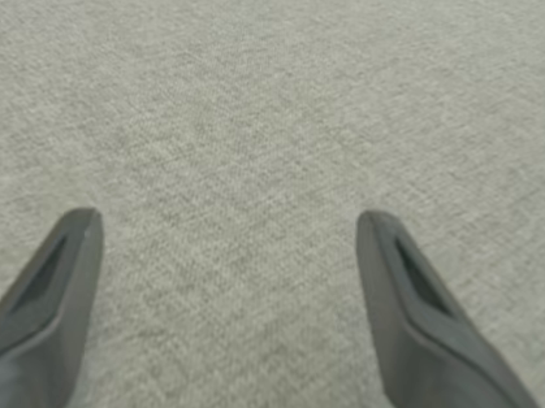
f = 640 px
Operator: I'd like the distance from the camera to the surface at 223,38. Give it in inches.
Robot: Looks like 7.7 inches.
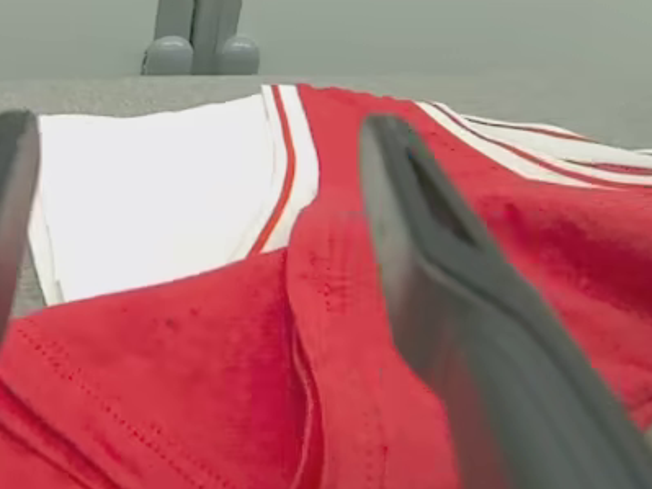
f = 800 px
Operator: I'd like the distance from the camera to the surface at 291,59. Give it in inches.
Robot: Looks like 29.1 inches.
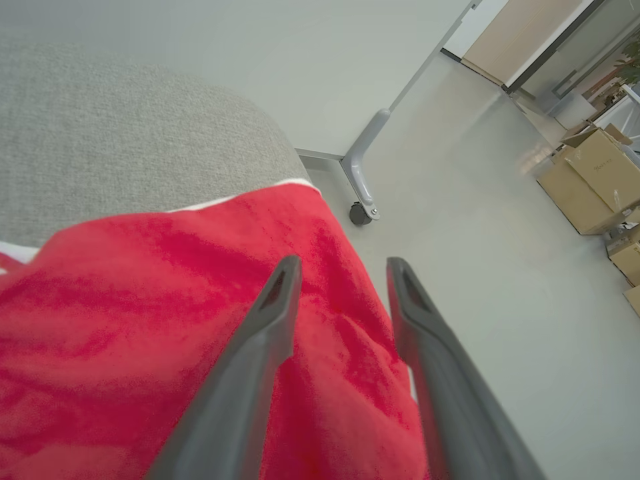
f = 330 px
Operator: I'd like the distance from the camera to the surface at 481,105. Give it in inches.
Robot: Looks like 98.1 inches.
